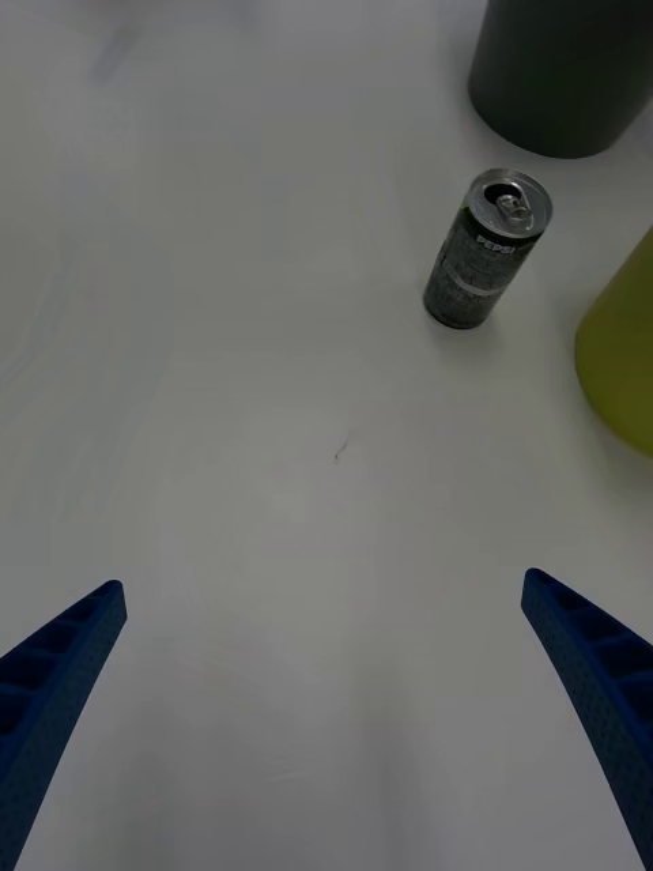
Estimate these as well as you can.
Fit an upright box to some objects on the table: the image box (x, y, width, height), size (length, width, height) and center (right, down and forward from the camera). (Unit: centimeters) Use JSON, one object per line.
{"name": "black pepsi can", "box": [423, 169, 129, 160], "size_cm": [5.0, 5.0, 10.2], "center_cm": [10.0, -11.9, 36.1]}

